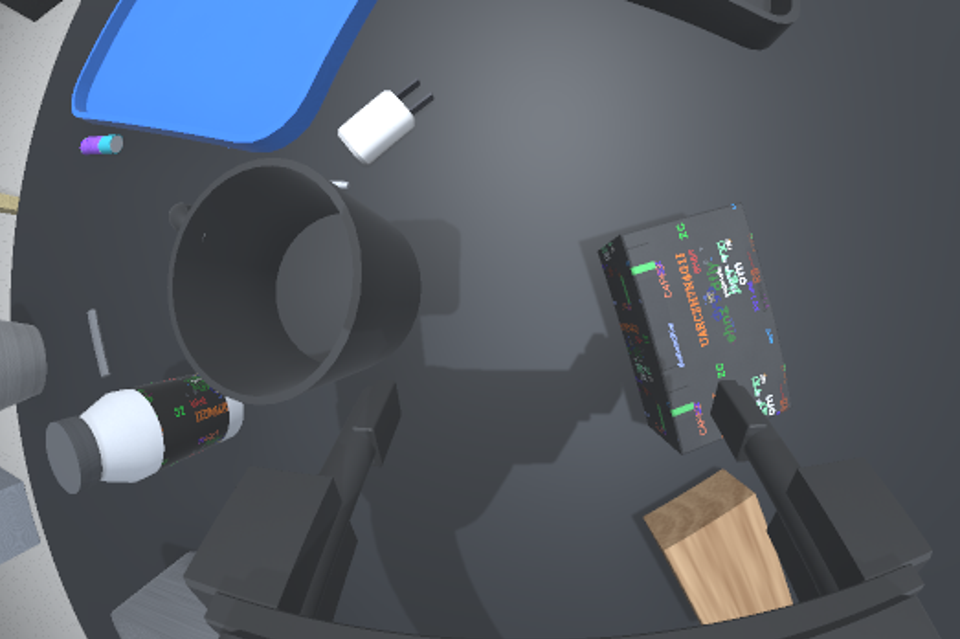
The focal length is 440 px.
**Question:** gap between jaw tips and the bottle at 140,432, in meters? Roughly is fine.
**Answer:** approximately 0.18m

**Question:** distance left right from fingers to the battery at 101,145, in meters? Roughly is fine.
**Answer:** left: 0.32m

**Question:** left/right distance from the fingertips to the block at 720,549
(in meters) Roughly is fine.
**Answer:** right: 0.09m

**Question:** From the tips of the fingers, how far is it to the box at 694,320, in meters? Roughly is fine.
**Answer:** approximately 0.08m

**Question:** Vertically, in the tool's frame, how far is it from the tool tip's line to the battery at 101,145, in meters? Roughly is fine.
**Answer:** up: 0.11m

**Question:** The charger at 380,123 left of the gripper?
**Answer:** yes

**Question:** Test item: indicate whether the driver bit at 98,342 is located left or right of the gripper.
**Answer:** left

